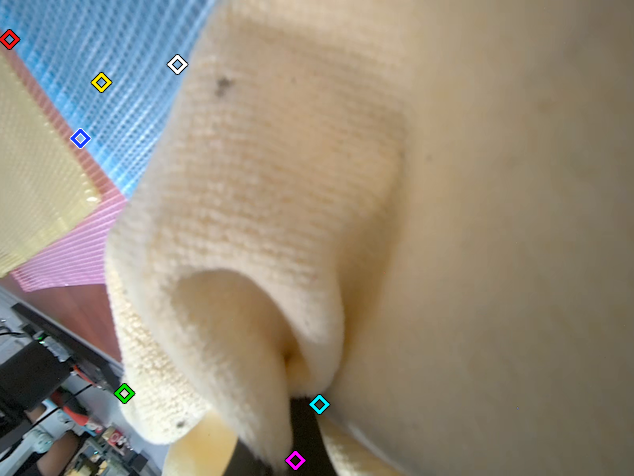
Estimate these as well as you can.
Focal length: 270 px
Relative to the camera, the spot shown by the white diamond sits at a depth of 6.1 cm.
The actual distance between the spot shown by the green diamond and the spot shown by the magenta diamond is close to 7.4 cm.
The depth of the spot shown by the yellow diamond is 7.3 cm.
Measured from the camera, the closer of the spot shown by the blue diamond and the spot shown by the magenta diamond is the spot shown by the magenta diamond.
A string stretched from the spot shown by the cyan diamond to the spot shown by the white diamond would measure 10.0 cm.
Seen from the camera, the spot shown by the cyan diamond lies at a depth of 8.9 cm.
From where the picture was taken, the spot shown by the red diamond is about 7.5 cm away.
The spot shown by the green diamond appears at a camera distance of 9.3 cm.
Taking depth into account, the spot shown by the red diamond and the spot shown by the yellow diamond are 4.1 cm apart.
